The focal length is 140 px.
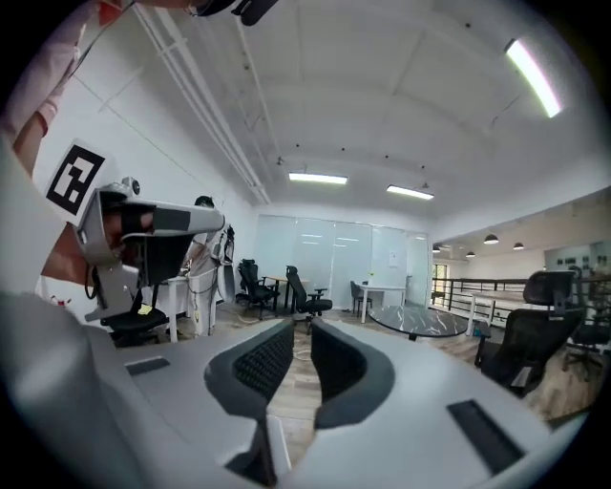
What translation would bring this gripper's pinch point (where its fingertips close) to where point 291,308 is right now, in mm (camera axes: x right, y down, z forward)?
(-272, 1222, 2805)

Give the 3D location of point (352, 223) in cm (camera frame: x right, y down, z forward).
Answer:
(130.4, -67.2, 379.0)

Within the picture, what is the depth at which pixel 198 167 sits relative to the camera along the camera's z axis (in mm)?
1742

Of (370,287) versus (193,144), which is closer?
(193,144)

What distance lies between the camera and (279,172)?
3668 mm

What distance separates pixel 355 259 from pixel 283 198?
8.543 ft

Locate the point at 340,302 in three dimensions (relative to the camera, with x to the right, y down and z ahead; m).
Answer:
(0.911, 1.378, 3.526)

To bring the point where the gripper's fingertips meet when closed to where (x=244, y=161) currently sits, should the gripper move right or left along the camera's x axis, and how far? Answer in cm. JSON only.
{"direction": "left", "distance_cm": 102.2}

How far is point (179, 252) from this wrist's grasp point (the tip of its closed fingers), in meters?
0.135

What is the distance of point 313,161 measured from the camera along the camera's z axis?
3085 mm

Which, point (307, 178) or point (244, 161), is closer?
point (244, 161)

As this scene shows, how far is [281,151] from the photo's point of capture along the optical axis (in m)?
2.976

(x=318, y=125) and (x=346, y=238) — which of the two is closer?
(x=318, y=125)

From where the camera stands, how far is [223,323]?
74.05 inches

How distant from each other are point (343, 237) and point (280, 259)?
175.7 centimetres

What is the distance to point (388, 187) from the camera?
2.661m

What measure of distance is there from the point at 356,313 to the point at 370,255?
1.554 m

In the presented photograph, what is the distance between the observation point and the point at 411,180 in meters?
3.092

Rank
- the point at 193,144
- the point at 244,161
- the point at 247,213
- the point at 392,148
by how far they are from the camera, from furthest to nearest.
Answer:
the point at 247,213
the point at 392,148
the point at 244,161
the point at 193,144

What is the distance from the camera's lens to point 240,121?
212.3 centimetres

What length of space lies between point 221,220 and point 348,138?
135.06 inches

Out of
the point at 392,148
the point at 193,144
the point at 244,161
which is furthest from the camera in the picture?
the point at 392,148

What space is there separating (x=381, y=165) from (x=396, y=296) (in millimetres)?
3377

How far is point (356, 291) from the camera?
10.093 feet

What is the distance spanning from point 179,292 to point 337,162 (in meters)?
3.915

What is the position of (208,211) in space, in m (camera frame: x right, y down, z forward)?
(-0.097, -0.037, 0.128)

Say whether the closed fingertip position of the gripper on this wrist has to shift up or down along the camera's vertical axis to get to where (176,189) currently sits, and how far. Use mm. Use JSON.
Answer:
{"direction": "up", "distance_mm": 829}
